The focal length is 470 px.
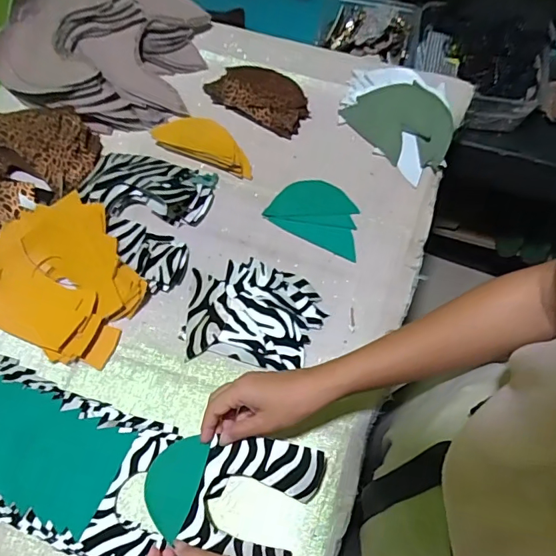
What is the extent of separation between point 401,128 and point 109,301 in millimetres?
435

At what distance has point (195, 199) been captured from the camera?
60.3 cm

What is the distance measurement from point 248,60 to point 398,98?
212 mm

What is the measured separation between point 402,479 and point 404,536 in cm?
4.5

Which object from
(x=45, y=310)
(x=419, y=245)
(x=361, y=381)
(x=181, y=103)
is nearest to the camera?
(x=361, y=381)

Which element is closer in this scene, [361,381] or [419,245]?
[361,381]

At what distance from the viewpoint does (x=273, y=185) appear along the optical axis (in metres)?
0.648

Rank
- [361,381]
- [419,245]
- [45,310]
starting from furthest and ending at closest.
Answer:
[419,245] → [45,310] → [361,381]

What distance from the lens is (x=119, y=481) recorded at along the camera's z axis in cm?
44.6

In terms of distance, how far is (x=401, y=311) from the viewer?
570mm

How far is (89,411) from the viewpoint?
477 mm

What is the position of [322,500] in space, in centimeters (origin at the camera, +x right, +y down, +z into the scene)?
(4.5, 23.5, 45.4)

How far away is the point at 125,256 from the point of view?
21.52 inches

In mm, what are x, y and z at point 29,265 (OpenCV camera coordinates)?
(-297, -9, 545)

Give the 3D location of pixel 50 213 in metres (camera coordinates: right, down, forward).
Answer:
(-0.265, -0.066, 0.545)

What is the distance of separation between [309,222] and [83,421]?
36.2 cm

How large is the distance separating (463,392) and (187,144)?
45.5cm

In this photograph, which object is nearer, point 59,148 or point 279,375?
point 279,375

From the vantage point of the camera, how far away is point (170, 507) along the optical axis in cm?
40.5

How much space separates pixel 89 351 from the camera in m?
0.514

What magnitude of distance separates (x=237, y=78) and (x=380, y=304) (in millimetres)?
370

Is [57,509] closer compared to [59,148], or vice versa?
[57,509]

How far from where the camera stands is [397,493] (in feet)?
1.166
